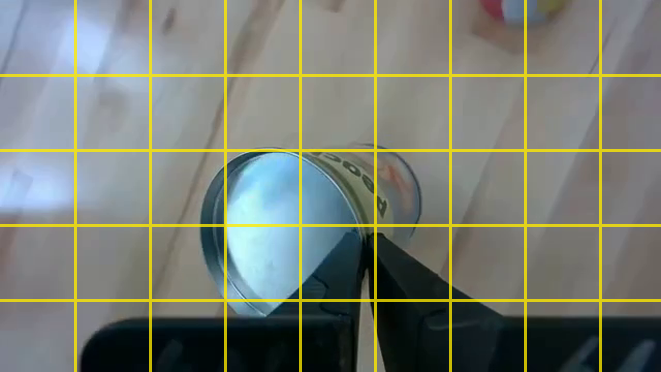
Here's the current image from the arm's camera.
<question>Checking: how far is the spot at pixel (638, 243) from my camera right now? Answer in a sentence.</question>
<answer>The distance from the camera to the spot at pixel (638, 243) is 201 millimeters.</answer>
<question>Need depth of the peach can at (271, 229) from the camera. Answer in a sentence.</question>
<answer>From the lens, the peach can at (271, 229) is about 129 millimeters away.</answer>
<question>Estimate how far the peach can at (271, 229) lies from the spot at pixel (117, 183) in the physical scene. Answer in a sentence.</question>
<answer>distance from the spot at pixel (117, 183) to the peach can at (271, 229) is roughly 207 millimeters</answer>
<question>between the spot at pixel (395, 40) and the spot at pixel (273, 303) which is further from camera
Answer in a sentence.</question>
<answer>When the spot at pixel (395, 40) and the spot at pixel (273, 303) are compared by camera distance, the farther is the spot at pixel (395, 40).</answer>
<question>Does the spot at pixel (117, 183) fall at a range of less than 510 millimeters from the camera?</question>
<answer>yep</answer>
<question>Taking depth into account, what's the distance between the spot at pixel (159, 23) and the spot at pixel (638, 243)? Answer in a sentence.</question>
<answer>The vector from the spot at pixel (159, 23) to the spot at pixel (638, 243) has a length of 368 millimeters.</answer>
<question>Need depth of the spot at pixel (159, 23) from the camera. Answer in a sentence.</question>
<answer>In this image, the depth of the spot at pixel (159, 23) is roughly 263 millimeters.</answer>
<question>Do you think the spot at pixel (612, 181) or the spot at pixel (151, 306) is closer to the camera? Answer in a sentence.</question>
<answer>Measured from the camera, the closer of the spot at pixel (612, 181) and the spot at pixel (151, 306) is the spot at pixel (612, 181).</answer>
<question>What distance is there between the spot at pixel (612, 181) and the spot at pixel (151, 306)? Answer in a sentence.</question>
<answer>As the crow flies, the spot at pixel (612, 181) to the spot at pixel (151, 306) is 335 millimeters.</answer>
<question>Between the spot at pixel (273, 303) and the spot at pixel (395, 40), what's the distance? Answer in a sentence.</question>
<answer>From the spot at pixel (273, 303) to the spot at pixel (395, 40) it is 188 millimeters.</answer>
